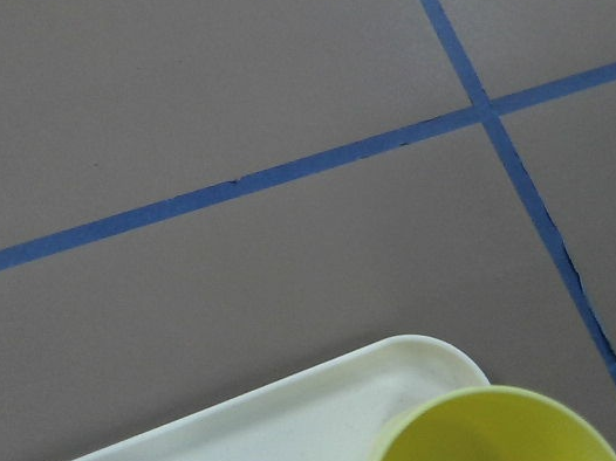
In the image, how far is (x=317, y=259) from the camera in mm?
253

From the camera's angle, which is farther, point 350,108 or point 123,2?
point 123,2

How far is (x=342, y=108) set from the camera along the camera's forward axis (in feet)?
0.917

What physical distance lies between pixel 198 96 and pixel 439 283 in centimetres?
15.3

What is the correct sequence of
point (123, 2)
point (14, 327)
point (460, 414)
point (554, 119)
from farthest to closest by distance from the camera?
1. point (123, 2)
2. point (554, 119)
3. point (14, 327)
4. point (460, 414)

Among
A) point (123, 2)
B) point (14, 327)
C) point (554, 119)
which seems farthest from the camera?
point (123, 2)

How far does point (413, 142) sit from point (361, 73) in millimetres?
48

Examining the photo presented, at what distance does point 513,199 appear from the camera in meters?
0.262

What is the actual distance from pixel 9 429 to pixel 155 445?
0.063 meters

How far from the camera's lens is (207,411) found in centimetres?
22.2

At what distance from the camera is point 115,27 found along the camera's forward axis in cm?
29.7

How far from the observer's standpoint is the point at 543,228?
0.844 ft

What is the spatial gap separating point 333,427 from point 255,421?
0.105ft

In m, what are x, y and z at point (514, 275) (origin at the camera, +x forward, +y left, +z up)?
(0.249, -0.096, -0.021)

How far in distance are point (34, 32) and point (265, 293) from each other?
192 millimetres

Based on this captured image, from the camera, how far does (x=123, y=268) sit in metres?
0.252

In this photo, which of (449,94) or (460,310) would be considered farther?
(449,94)

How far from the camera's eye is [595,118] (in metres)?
0.277

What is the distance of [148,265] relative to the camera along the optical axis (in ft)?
0.828

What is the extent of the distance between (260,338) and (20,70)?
0.190m

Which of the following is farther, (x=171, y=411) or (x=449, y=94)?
(x=449, y=94)

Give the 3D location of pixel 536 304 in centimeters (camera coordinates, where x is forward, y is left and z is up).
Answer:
(24.4, -10.4, -3.4)

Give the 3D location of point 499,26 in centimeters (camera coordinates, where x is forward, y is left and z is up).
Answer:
(29.7, -10.6, 11.3)
